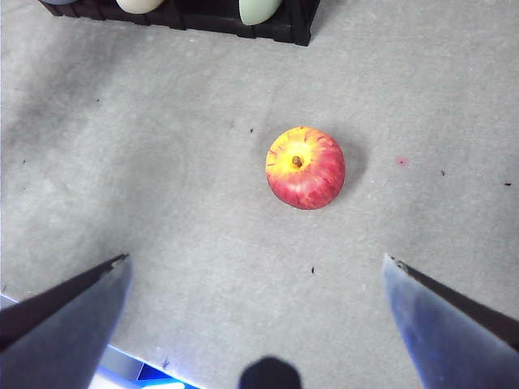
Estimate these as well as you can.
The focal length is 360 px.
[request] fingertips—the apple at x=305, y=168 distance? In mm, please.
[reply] around 183 mm
